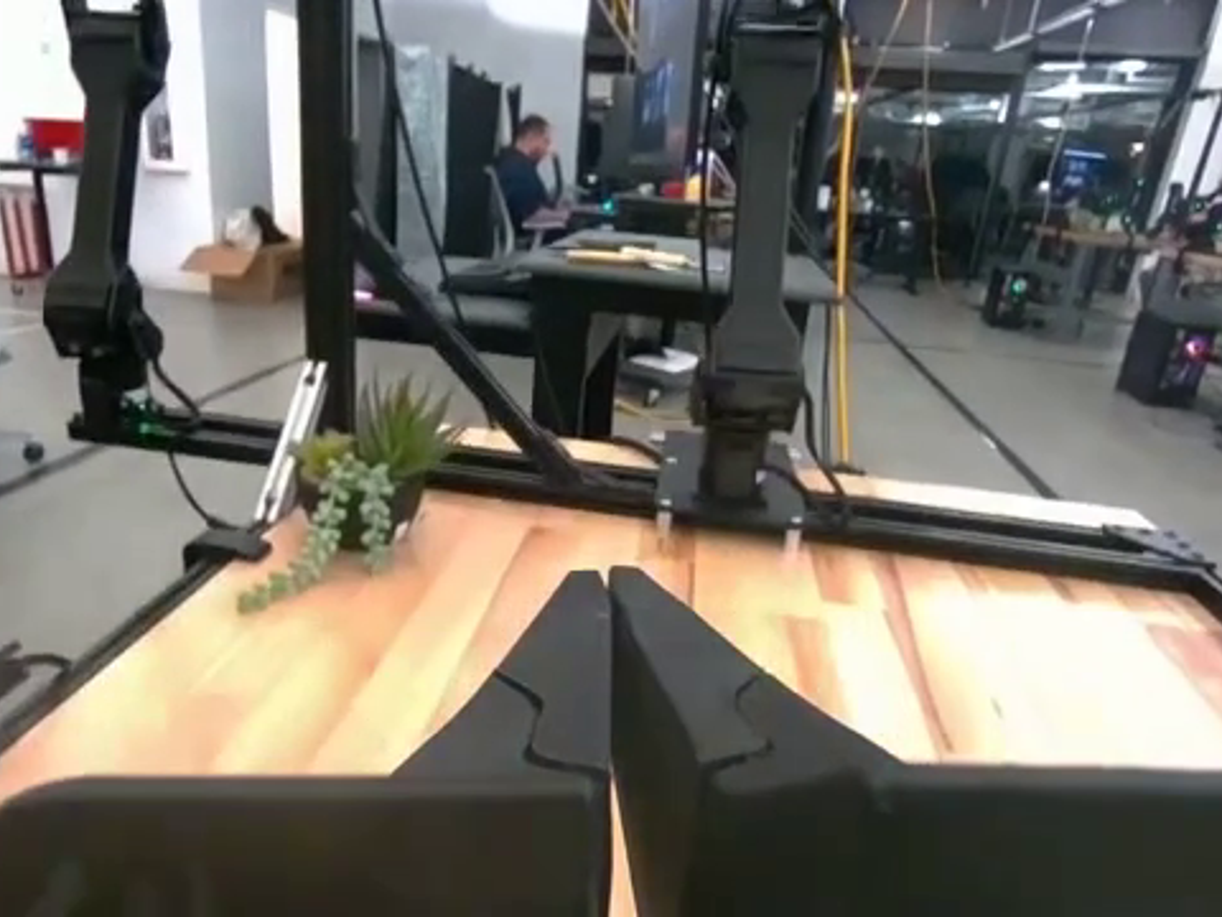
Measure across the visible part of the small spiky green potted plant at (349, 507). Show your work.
Physical size ~ 8.1 cm
Endpoints: (301, 481), (398, 533)
Apparent size = sqrt((398 - 301)**2 + (533 - 481)**2) = 110 px
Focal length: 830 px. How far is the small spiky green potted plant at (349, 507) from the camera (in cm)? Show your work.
Depth = focal length * physical size / apparent size = 830 * 8.1 / 110 = 61.1 cm
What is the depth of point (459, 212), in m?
5.587
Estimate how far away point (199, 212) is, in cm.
572.0
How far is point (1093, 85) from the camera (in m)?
4.963
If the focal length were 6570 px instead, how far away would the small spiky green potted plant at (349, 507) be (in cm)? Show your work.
Depth = focal length * physical size / apparent size = 6570 * 8.1 / 110 = 483.8 cm
